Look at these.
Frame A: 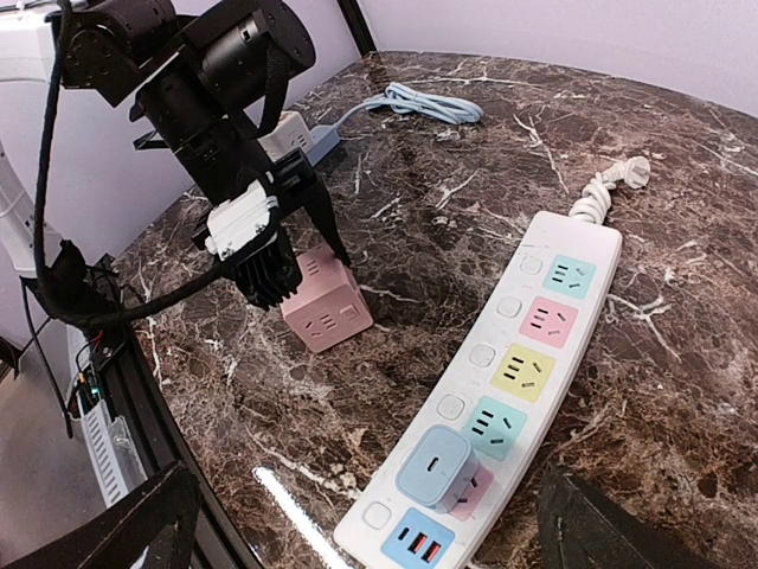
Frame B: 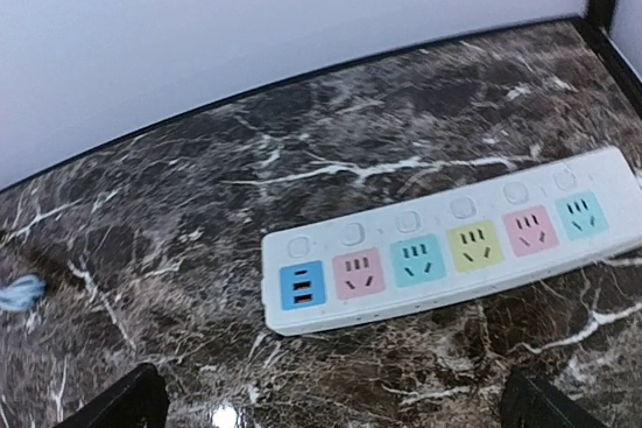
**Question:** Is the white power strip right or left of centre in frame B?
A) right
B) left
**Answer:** A

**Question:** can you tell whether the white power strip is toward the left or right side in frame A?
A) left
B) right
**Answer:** B

